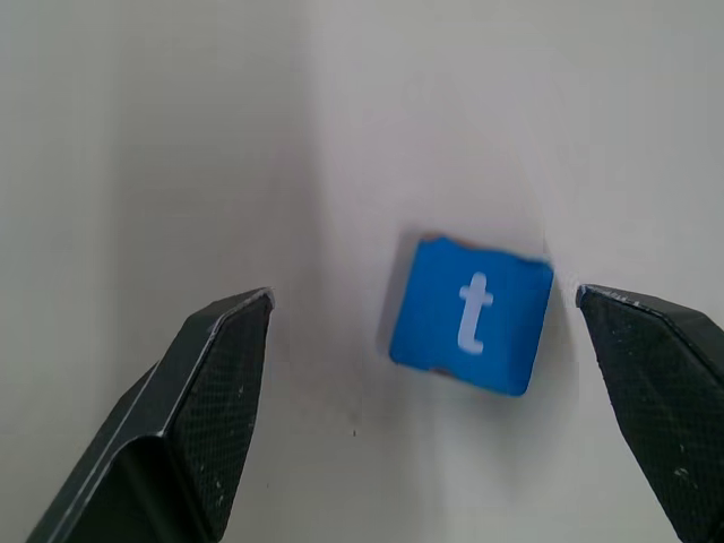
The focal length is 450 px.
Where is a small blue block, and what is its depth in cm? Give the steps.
Location: (476, 302)
Edge pixels: (404, 297), (540, 331)
Apparent size = sqrt((540 - 404)**2 + (331 - 297)**2) = 140 px
Actual size ~ 3.2 cm
Distance from the camera = focal length * actual size / apparent size = 450 * 3.2 / 140 = 10.3 cm
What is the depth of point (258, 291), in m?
0.093
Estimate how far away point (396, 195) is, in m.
0.118
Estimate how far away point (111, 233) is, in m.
0.117
